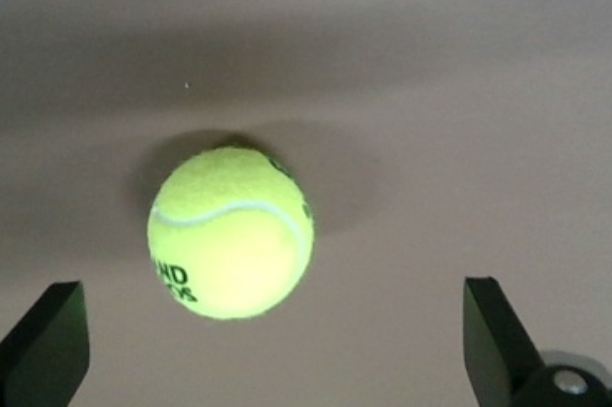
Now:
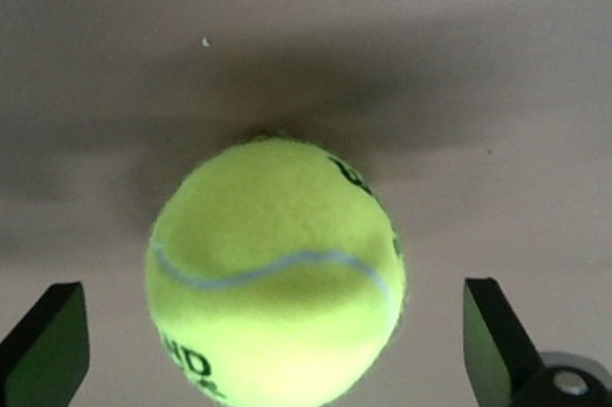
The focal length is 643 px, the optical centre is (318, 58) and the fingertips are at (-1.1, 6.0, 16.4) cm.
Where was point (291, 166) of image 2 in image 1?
[237, 157]
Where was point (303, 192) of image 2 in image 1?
[243, 170]
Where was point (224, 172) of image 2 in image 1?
[196, 163]
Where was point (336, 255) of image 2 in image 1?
[262, 204]
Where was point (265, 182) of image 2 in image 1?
[220, 166]
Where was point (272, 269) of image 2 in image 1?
[223, 211]
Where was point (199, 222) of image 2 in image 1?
[181, 188]
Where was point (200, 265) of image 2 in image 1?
[182, 212]
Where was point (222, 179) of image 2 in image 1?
[195, 166]
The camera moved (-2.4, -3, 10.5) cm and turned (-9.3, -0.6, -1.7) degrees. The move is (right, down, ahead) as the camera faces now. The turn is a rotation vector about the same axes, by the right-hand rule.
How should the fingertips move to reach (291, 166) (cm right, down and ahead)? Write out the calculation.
Match in image 1: (237, 157)
Lens distortion: small
With the camera's turn undone = (237, 157) rotated by (9.3, 0.6, 1.7) degrees = (243, 50)
Shift in y = 50 - 166 = -116 px
Pixels from centre = 50 - 58 = -8 px
Depth = (focal length * move down - pixels from centre * move ahead) / shift = (643 * (-3) - (-8) * 10.5) / (-116) = (-1929 - (-84)) / (-116) = -1845 / (-116) = 15.9 cm
Right of the camera = (x - centre x) * depth / focal length = (291 - 318) * 15.9 / 643 = -0.7 cm
Down from the camera = (y - centre y) * depth / focal length = (166 - 58) * 15.9 / 643 = 2.7 cm
Offset = (right, down, depth) - fingertips = (-0.7, 2.7, 15.9) - (-1.1, 6.0, 16.4) = (0.4, -3.3, -0.5) cm
Between the fingers? no
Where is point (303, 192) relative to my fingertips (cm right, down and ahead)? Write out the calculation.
Match in image 1: (243, 170)
Lens distortion: small
With the camera's turn undone = (243, 170) rotated by (9.3, 0.6, 1.7) degrees = (249, 62)
Shift in y = 62 - 192 = -130 px
Pixels from centre = 62 - 58 = 4 px
Depth = (focal length * move down - pixels from centre * move ahead) / shift = (643 * (-3) - 4 * 10.5) / (-130) = (-1929 - 42) / (-130) = -1971 / (-130) = 15.2 cm
Right of the camera = (x - centre x) * depth / focal length = (303 - 318) * 15.2 / 643 = -0.4 cm
Down from the camera = (y - centre y) * depth / focal length = (192 - 58) * 15.2 / 643 = 3.2 cm
Offset = (right, down, depth) - fingertips = (-0.4, 3.2, 15.2) - (-1.1, 6.0, 16.4) = (0.7, -2.8, -1.2) cm
Between the fingers? no
